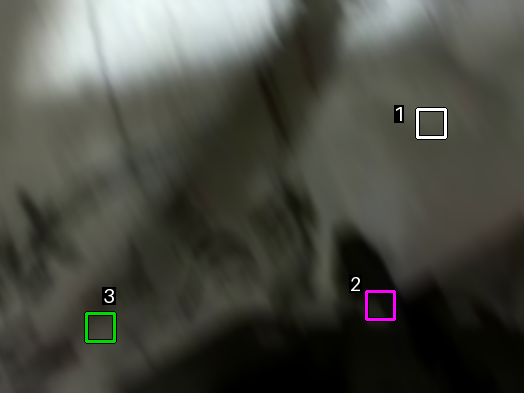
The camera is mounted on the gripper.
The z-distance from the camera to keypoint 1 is 158 millimeters.
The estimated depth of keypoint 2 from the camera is 132 millimeters.
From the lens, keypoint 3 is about 190 millimeters away.
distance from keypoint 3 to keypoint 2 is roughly 86 millimeters
